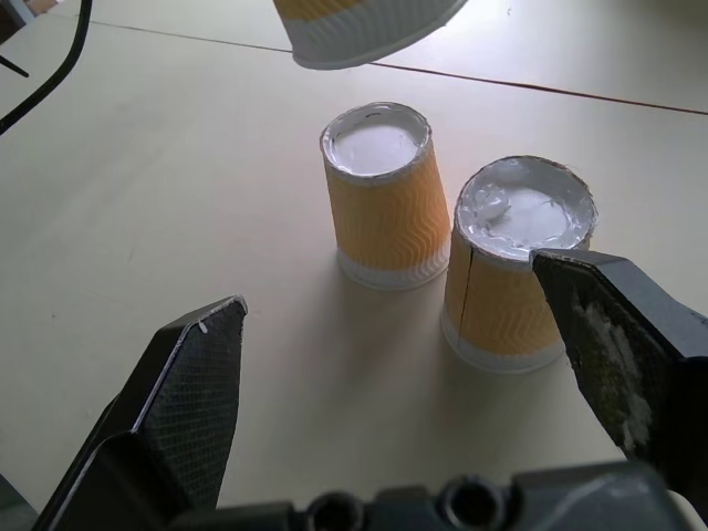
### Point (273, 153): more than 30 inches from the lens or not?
nope

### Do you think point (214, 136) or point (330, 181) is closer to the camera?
point (330, 181)

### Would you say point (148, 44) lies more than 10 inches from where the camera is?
yep

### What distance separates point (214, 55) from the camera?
17.3 inches

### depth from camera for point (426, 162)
7.8 inches

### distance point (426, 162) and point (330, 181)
1.8 inches

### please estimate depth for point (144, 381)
2.6 inches

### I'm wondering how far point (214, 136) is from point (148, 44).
7.9 inches

